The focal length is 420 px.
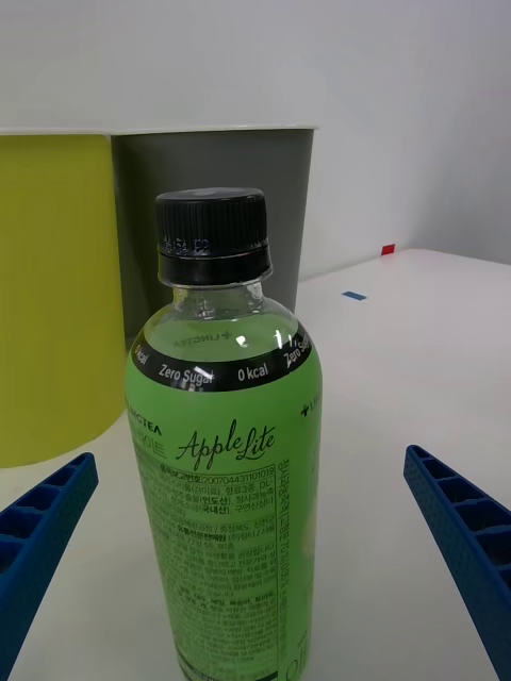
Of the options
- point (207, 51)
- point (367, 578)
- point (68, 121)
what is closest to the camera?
point (367, 578)

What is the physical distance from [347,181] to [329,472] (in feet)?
1.758

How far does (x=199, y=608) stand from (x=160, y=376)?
0.090m

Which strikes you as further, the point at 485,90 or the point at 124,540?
the point at 485,90

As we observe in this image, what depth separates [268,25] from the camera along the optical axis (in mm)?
513

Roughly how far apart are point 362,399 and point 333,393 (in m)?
0.027

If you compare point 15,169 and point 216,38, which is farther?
point 216,38

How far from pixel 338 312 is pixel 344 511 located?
34.0 centimetres

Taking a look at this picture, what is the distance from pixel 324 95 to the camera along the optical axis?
0.598 meters

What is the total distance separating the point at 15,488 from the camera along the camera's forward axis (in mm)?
298

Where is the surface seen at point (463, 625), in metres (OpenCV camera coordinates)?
(0.103, 0.140, 0.204)

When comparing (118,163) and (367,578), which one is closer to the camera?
(367,578)

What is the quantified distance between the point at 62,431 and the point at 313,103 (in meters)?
0.543

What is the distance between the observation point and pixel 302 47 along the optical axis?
55.1 centimetres

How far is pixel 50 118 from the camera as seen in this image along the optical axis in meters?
0.403

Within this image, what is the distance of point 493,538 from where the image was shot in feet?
0.322

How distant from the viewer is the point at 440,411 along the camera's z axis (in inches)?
14.24

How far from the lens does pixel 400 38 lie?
645 millimetres

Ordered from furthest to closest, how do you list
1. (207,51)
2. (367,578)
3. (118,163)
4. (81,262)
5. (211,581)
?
1. (207,51)
2. (118,163)
3. (81,262)
4. (367,578)
5. (211,581)

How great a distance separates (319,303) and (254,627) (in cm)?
49.0

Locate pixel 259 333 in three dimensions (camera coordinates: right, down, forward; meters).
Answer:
(0.001, -0.002, 0.114)

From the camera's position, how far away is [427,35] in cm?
67.5

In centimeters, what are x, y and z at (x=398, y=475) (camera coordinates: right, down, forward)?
(10.3, 9.4, 29.6)
